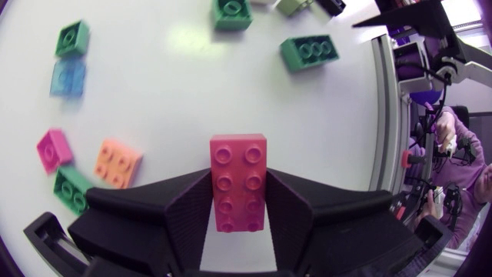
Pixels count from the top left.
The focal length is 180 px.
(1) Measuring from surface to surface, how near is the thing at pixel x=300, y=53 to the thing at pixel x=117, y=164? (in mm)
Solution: 146
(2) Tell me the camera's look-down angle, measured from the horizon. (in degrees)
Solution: 71
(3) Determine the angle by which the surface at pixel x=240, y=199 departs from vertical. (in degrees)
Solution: 74
